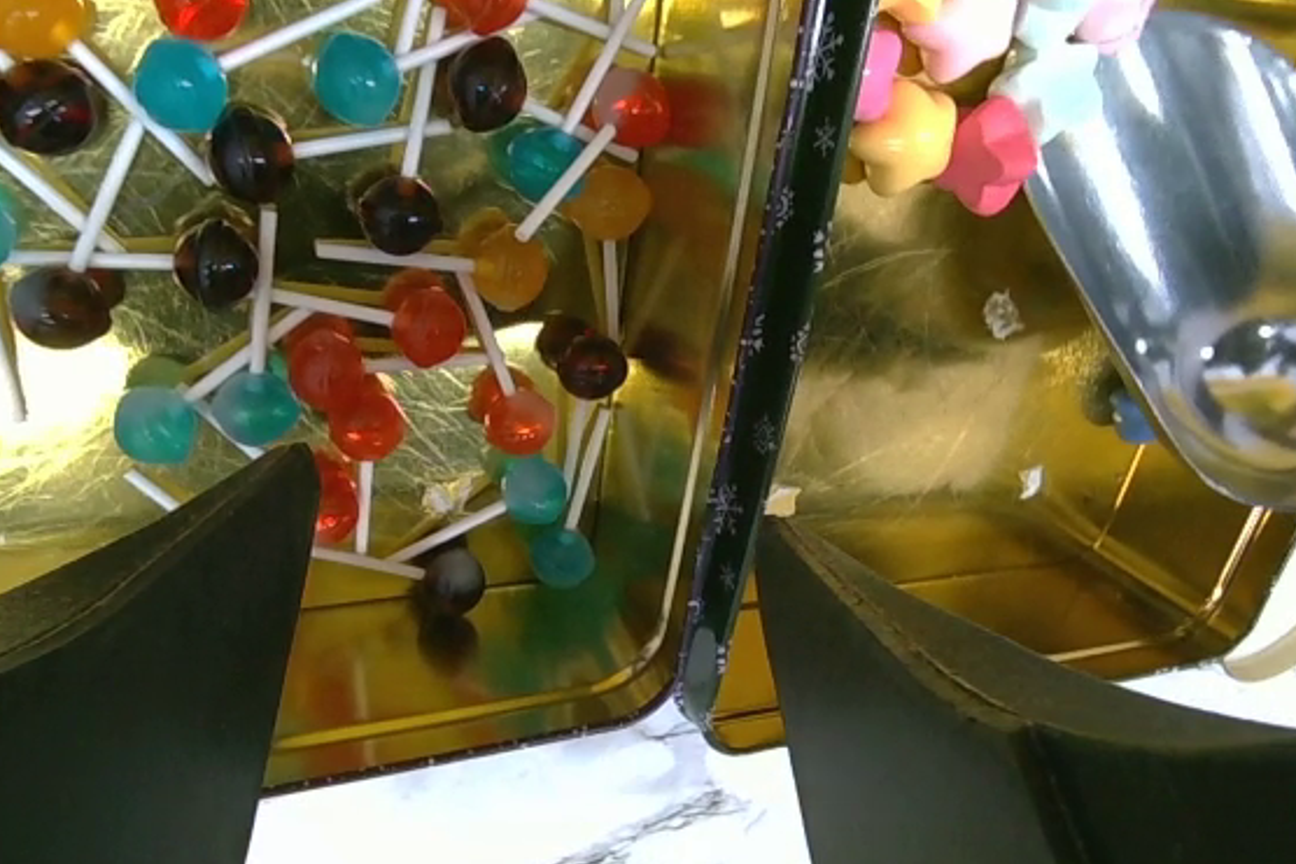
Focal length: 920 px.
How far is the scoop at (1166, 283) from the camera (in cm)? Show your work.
Actual span ≈ 9.7 cm
Opposite edges: (1166, 10), (1166, 438)
Apparent span = 438 - 10 = 428 px
Distance from the camera = focal length · actual span / apparent span = 920 · 9.7 / 428 = 20.9 cm
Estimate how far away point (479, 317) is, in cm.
18.3
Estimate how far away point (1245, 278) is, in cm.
20.5
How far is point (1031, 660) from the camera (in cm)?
8.7
